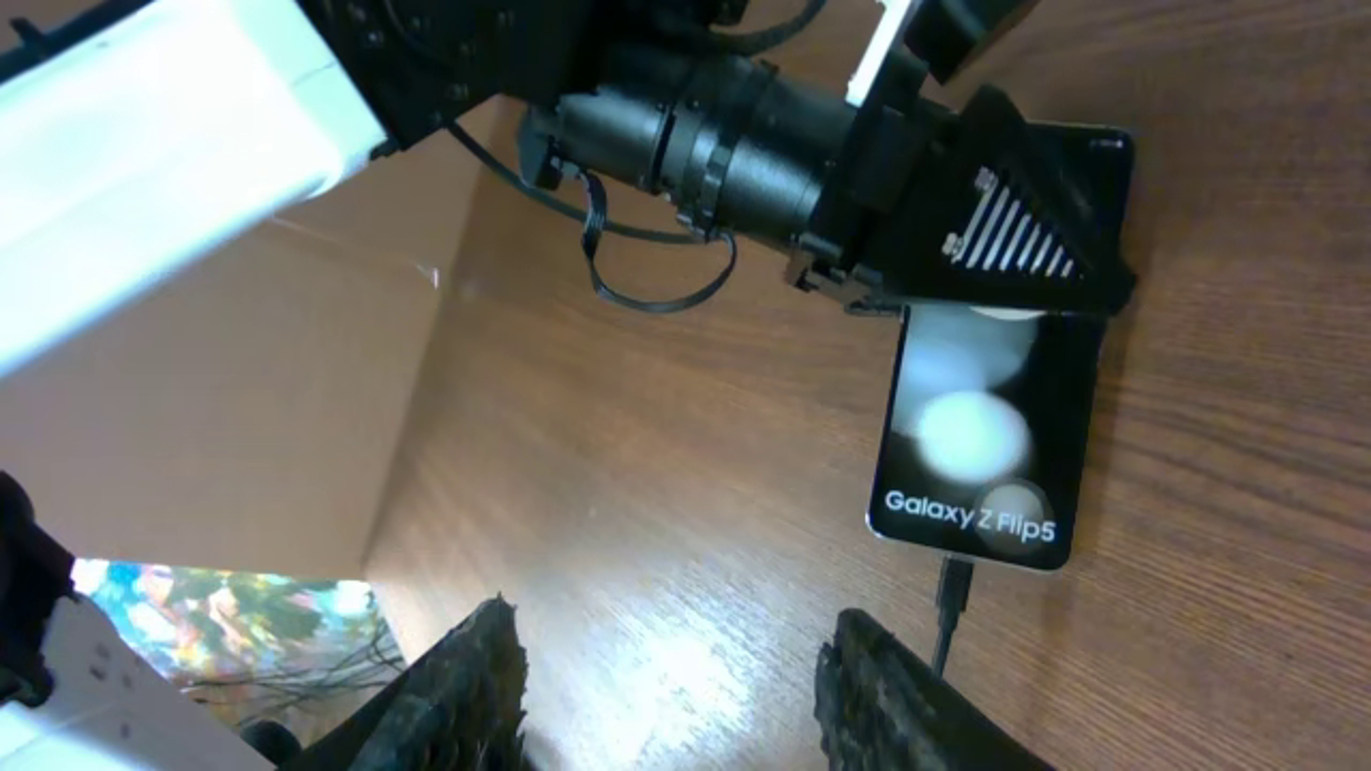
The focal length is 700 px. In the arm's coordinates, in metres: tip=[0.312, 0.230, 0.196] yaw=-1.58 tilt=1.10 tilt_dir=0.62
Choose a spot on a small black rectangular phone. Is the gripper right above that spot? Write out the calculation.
Small black rectangular phone: at (997, 367)
Spot straight below the gripper: (1175, 649)
Offset right in the image ≈ -0.030 m
Offset up in the image ≈ 0.101 m
Image right, in the arm's axes = (cos(yaw), sin(yaw)) = (cos(-1.58), sin(-1.58)) = (-0.009, -1.000)
Image up, in the arm's axes = (-sin(yaw), cos(yaw)) = (1.000, -0.009)
Move = offset right * image right + offset up * image up = -0.030 * (-0.009, -1.000) + 0.101 * (1.000, -0.009) = (0.101, 0.029) m
Target = tip + move = (0.312, 0.230) + (0.101, 0.029) = (0.413, 0.259) m
Distance to move = sqrt(0.101^2 + 0.029^2) = 0.105 m
Lined up (within 0.02 m)? 0.105 >= 0.02, so no
